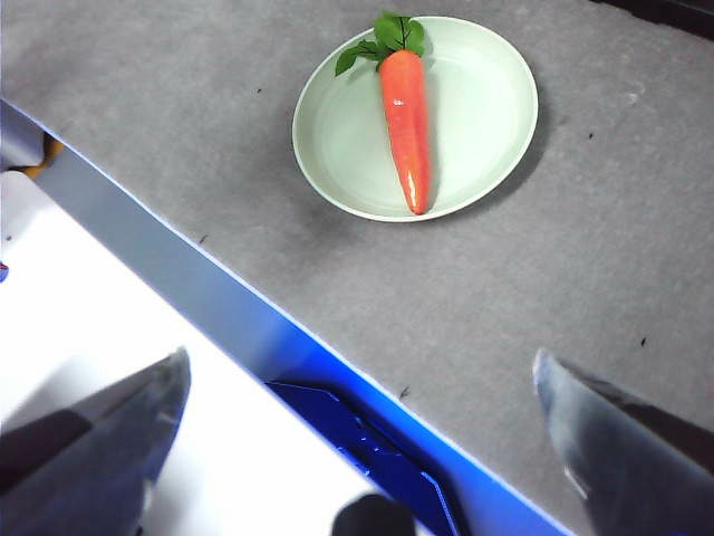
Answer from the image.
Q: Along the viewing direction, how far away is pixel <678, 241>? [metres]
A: Around 0.349m.
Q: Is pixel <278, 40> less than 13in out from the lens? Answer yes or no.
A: no
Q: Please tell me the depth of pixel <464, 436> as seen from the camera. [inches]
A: Close to 13.2in.
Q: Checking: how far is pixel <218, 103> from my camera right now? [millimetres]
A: Somewhere near 487mm.
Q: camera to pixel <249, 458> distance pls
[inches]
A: About 14.1in.
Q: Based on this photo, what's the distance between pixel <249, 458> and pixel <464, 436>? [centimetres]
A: 15.2cm
